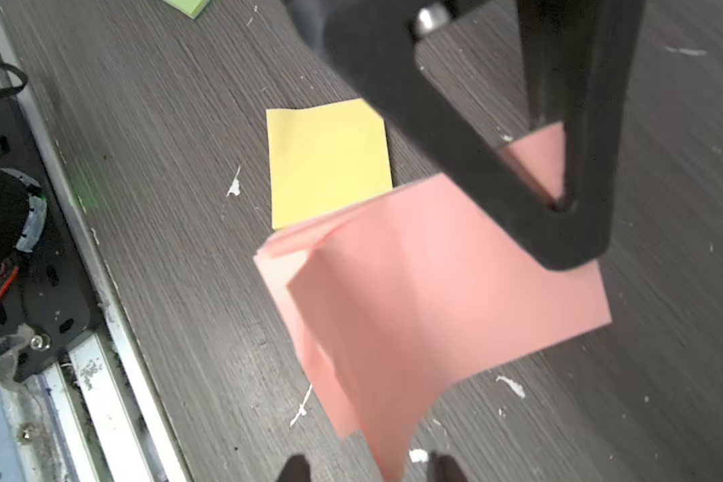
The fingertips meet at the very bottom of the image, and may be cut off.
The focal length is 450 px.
Is the arm lined up on the curled pink page, give or take 50 millimetres? (yes/no)

Yes

How much farther forward along the approach axis is the curled pink page than the fingertips, in mm? Just the number.

26

